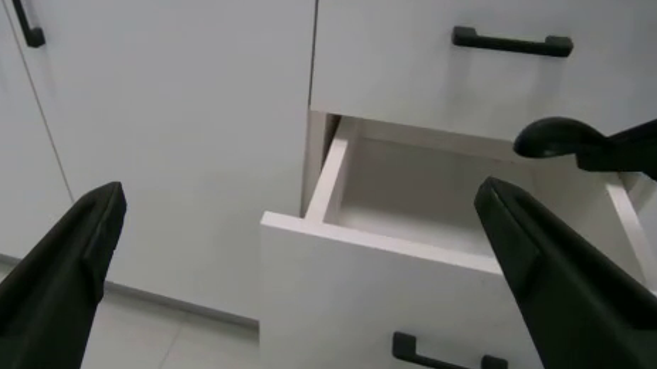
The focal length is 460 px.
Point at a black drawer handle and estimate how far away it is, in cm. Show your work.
Location: (554, 47)
Opposite edges: (452, 35), (572, 48)
Span in pixels = sqrt((572 - 452)**2 + (48 - 35)**2) = 121 px
Physical span ~ 10.4 cm
Distance = focal length * physical span / span in pixels = 460 * 10.4 / 121 = 39.5 cm
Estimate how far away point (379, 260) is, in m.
0.38
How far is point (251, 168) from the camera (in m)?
0.61
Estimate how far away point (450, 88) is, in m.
0.48
